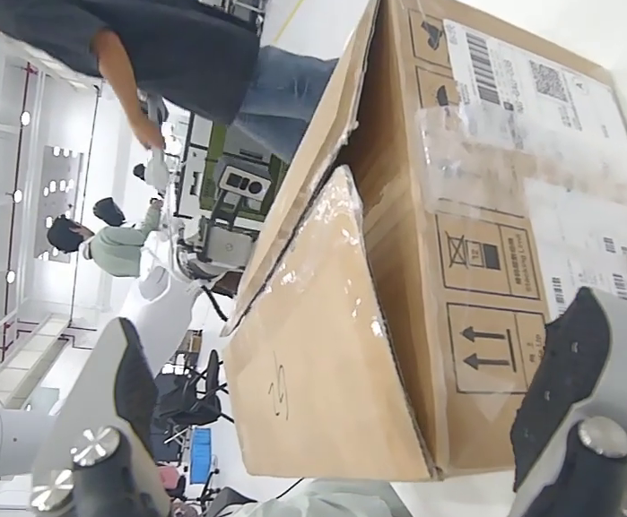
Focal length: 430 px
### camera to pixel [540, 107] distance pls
About 8.2 in.

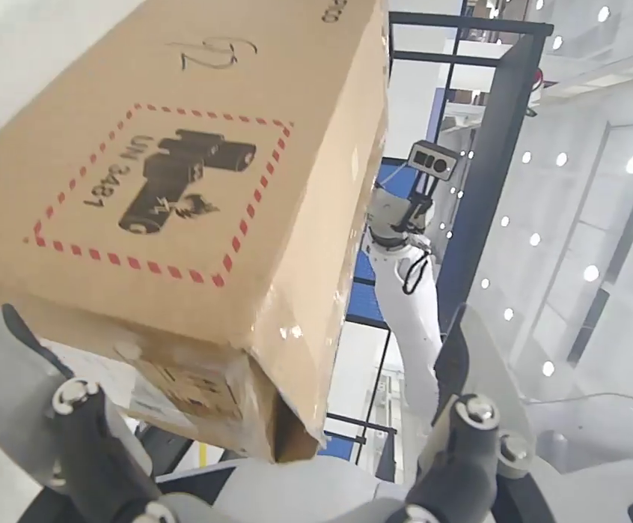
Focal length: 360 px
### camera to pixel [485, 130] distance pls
About 42.5 in.

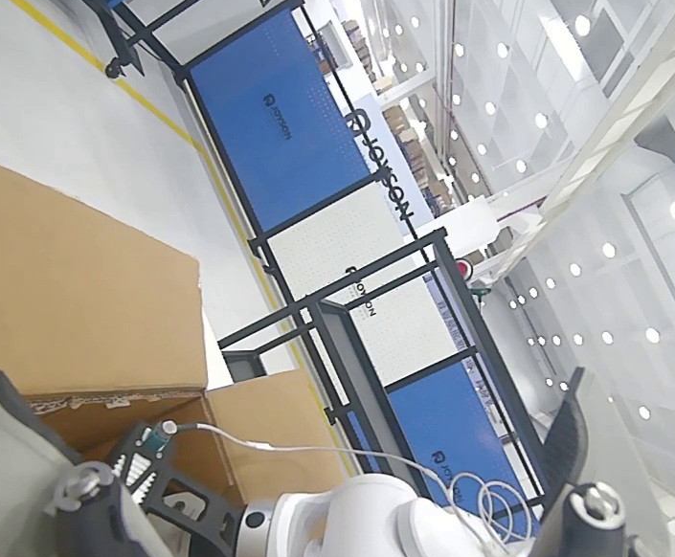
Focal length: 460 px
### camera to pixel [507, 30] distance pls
About 206.7 in.

